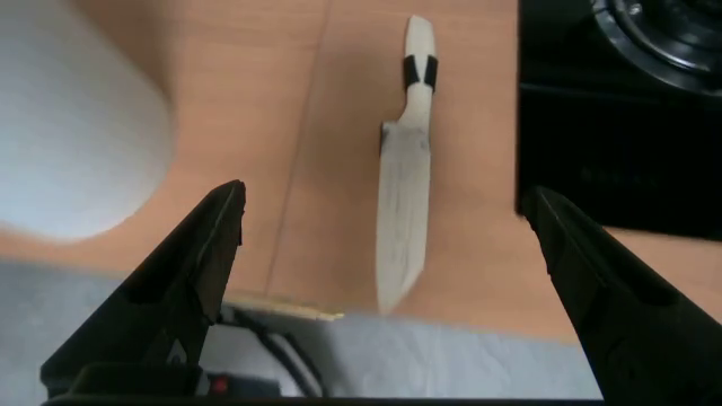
depth to the knife near (404, 213):
0.33 meters.
depth to pixel (437, 148):
0.36 meters.
depth to the holder near (68, 124):
0.24 meters.
depth to pixel (46, 73):
0.21 meters.
